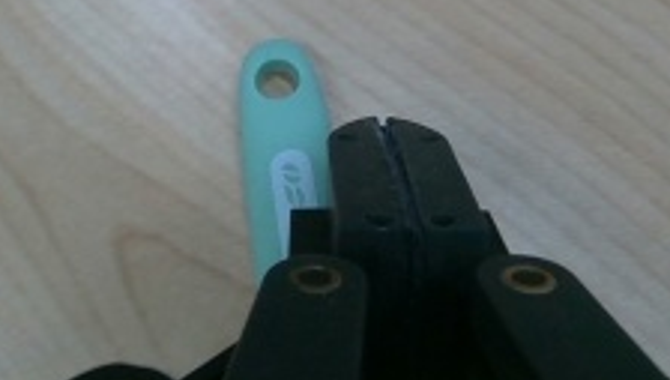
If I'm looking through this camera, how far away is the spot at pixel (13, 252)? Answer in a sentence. The spot at pixel (13, 252) sits about 0.117 m away.
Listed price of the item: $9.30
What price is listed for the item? The listed price of the item is $9.30.
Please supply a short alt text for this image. Black gripper in front of a teal handle on a wood-grain surface
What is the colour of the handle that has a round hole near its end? Teal, or light blue-green
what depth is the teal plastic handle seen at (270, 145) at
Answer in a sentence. The depth is 0.119 m.
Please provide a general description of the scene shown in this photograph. A black gripper with its jaws together extends into view from the bottom of the photograph. Behind it, a teal handle with a round hole near its end and a pale label rests on a light surface with a wood-grain pattern. The gripper hides the lower part of the handle's object.
